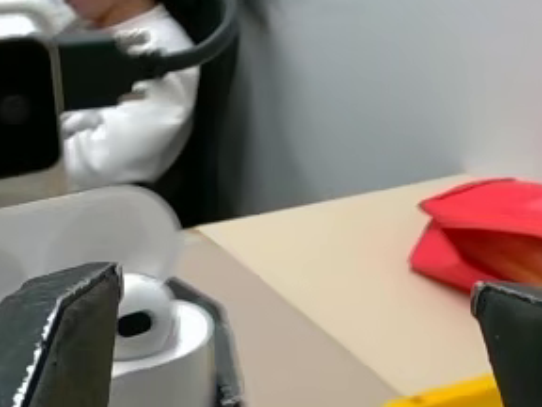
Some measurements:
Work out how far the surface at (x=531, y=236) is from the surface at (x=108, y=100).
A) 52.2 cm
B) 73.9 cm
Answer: A)
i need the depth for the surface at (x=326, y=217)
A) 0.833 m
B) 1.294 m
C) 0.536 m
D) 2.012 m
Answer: A)
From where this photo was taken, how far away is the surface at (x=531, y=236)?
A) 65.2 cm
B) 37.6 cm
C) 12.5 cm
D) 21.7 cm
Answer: A)
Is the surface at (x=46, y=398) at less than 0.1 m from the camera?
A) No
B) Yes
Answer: B)
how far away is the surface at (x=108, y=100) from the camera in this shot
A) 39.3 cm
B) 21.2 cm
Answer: B)
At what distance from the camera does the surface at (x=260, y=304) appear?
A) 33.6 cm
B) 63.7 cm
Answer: B)
